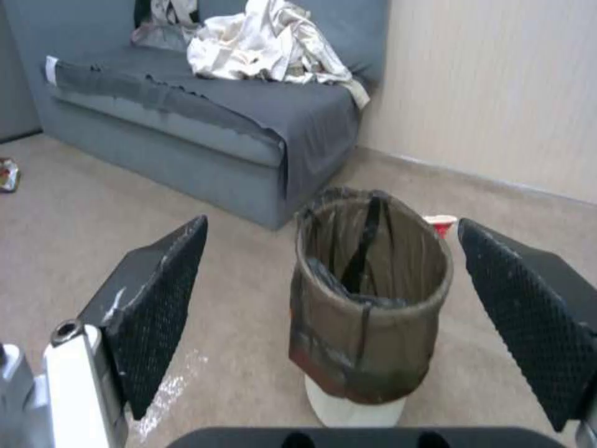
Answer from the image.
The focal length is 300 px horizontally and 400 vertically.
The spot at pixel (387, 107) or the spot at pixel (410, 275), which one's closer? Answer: Going with the spot at pixel (410, 275).
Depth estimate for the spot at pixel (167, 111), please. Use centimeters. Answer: The depth is 99.9 cm.
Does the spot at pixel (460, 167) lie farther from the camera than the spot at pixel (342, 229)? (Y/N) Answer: Y
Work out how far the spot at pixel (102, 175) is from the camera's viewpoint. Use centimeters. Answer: I'd say 118.5 cm.
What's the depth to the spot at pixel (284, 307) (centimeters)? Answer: It's roughly 73.8 cm from the lens.
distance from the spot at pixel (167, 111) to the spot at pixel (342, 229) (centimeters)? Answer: approx 72.1 cm
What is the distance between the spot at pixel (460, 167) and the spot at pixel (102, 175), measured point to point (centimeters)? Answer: I get 149.5 cm.
